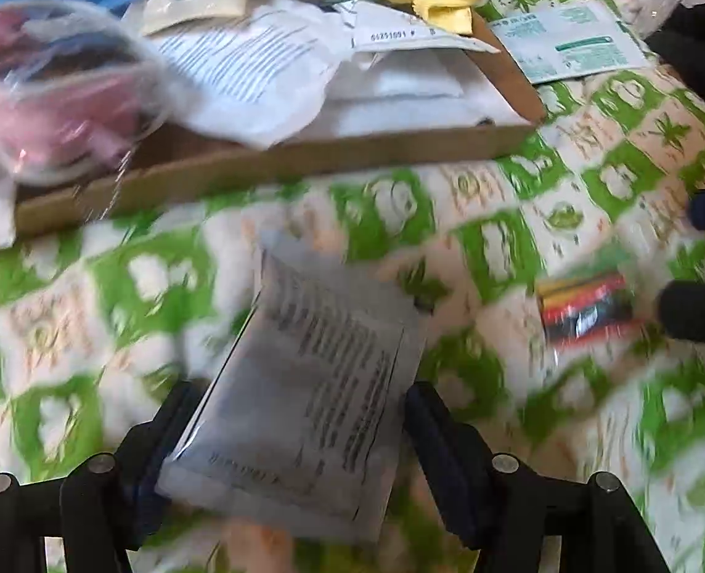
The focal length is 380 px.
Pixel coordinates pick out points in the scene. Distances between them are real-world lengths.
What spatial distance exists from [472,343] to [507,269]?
37mm

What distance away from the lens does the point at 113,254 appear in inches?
4.29

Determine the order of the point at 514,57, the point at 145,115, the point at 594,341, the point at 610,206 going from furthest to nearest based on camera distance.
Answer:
the point at 514,57, the point at 610,206, the point at 594,341, the point at 145,115

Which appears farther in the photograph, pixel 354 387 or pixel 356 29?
pixel 356 29

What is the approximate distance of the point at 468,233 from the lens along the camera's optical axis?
0.144 metres

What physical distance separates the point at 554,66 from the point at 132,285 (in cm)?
25.3

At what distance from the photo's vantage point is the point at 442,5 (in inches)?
5.87

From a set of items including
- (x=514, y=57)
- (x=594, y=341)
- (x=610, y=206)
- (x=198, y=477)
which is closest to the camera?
(x=198, y=477)

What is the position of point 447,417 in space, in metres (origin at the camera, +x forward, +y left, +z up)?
(0.094, -0.026, -0.034)

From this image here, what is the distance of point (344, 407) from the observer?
98 millimetres

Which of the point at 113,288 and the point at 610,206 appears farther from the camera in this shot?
the point at 610,206

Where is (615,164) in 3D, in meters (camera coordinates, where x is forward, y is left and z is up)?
(0.159, -0.143, 0.064)

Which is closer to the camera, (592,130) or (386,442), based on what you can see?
(386,442)

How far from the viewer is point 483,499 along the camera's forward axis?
68mm

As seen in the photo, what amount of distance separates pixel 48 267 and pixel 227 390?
0.086m

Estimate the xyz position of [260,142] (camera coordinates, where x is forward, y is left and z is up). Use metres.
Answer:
(0.102, 0.026, 0.042)

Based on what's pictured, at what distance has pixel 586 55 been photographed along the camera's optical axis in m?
0.172

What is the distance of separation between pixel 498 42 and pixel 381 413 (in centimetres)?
17.4

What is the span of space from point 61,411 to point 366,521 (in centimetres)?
9.8

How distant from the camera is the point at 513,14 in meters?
0.198

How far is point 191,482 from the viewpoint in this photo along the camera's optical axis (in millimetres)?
71

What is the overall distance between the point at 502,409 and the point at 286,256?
0.088 meters

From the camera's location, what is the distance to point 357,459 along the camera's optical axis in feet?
0.308
